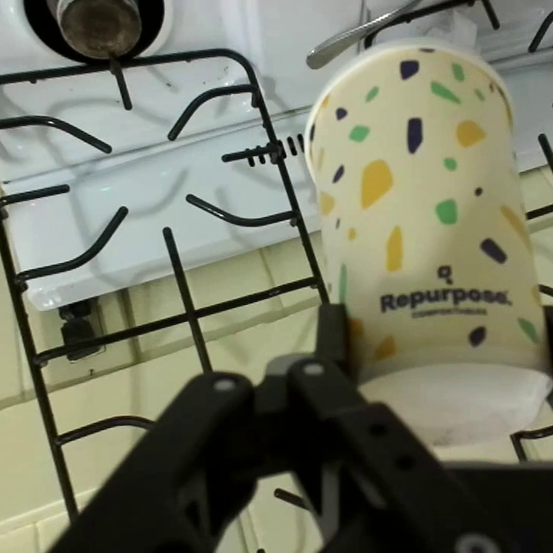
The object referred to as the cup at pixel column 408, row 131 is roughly 130 mm long.
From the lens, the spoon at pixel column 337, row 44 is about 520 mm away.
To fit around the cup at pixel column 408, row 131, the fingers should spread 59 mm.
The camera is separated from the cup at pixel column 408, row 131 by 170 mm.
